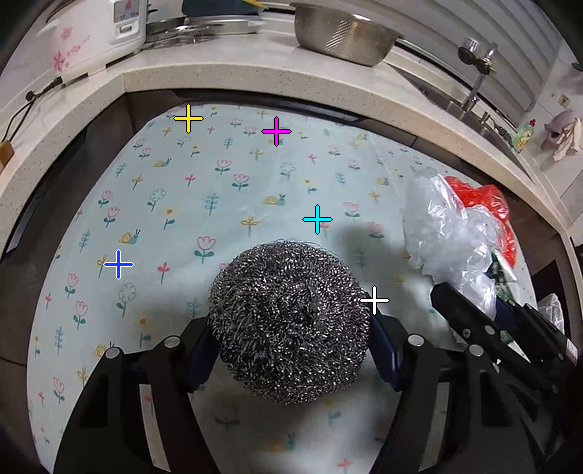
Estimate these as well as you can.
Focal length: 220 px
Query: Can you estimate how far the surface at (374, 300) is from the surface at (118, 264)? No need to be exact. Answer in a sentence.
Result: The real-world distance between the surface at (118, 264) and the surface at (374, 300) is approximately 21 centimetres.
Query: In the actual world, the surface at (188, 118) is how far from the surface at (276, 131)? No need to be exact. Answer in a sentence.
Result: Measured in 3D, the distance from the surface at (188, 118) to the surface at (276, 131) is 13 centimetres.
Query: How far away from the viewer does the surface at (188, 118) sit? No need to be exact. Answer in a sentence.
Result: The estimated depth of the surface at (188, 118) from the camera is 26 centimetres.
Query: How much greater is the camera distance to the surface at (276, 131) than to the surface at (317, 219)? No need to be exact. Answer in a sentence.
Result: The extra depth of the surface at (276, 131) over the surface at (317, 219) is 7 centimetres.
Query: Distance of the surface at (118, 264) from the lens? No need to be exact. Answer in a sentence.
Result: In camera coordinates, the surface at (118, 264) has a depth of 14 centimetres.
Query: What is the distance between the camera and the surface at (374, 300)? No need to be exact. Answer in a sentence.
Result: From where the picture was taken, the surface at (374, 300) is about 16 centimetres away.
